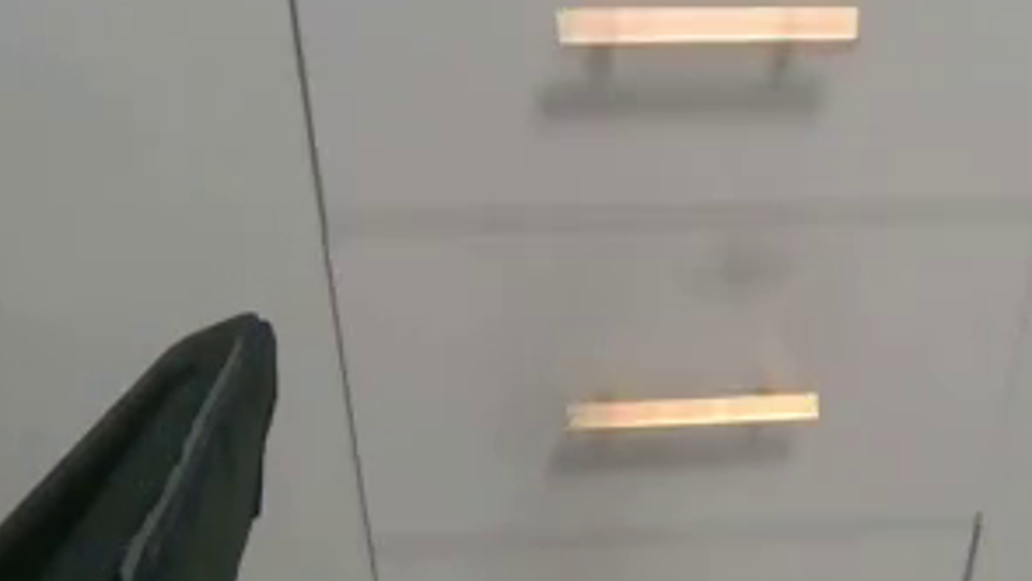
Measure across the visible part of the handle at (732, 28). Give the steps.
Real size ≈ 15.1 cm
Opposite edges: (557, 28), (855, 28)
Size in pixels = 855 - 557 = 298 px
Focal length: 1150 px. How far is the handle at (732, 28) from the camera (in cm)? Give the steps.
Distance from the camera = focal length * real size / size in pixels = 1150 * 15.1 / 298 = 58.3 cm
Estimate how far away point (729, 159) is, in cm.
61.8
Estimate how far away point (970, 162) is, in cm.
63.2
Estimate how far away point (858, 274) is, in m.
0.663
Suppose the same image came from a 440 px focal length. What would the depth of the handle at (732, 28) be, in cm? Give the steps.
Distance from the camera = focal length * real size / size in pixels = 440 * 15.1 / 298 = 22.3 cm
